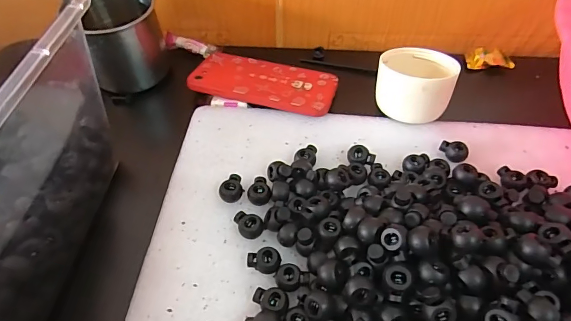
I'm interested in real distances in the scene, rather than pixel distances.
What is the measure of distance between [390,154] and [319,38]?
0.176 meters

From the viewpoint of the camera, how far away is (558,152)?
33.6 centimetres

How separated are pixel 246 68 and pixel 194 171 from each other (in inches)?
5.14

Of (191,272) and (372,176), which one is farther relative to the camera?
(372,176)

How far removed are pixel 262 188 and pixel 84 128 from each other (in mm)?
149

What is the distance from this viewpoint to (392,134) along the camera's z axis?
13.71 inches

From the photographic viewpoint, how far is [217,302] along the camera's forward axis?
25.9cm

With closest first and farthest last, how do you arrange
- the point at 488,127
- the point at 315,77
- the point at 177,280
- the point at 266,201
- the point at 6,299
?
the point at 6,299 → the point at 177,280 → the point at 266,201 → the point at 488,127 → the point at 315,77

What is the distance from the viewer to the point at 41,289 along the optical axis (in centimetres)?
25.1

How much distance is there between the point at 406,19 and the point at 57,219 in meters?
0.374

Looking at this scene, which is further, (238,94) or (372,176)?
(238,94)

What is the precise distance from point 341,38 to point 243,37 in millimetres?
110

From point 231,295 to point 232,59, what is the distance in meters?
0.246

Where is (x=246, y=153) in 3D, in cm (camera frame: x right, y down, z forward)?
(-3.4, -0.6, 33.7)

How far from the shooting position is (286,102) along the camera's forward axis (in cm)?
35.9

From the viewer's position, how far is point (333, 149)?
33.7 cm

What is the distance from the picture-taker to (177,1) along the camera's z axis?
0.413 meters

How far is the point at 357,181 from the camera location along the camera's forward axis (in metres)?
0.308

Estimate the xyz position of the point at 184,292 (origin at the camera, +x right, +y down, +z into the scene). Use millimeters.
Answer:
(-67, 87, 262)

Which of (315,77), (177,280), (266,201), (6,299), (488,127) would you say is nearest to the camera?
(6,299)

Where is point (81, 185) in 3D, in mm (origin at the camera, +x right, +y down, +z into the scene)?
(-152, 18, 292)

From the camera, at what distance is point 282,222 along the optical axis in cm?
27.8
